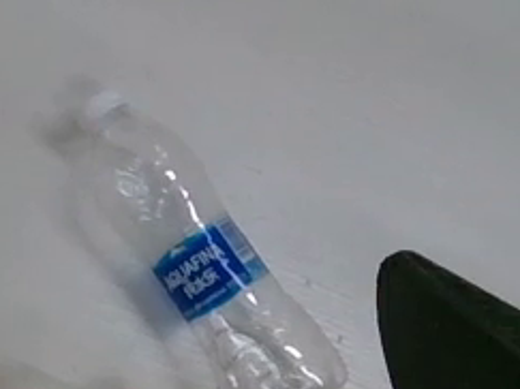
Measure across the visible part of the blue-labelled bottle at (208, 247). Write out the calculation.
True size ≈ 5.6 cm
Edge pixels: (158, 281), (238, 228)
Apparent size = sqrt((238 - 158)^2 + (281 - 228)^2) = 96 px
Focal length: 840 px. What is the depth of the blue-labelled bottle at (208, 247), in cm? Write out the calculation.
Distance = focal length * true size / apparent size = 840 * 5.6 / 96 = 49.0 cm
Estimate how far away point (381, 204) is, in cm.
58.1
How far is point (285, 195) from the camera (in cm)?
56.7
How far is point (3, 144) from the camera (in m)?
0.533
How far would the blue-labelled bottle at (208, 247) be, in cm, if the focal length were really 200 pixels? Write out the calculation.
Distance = focal length * true size / apparent size = 200 * 5.6 / 96 = 11.7 cm
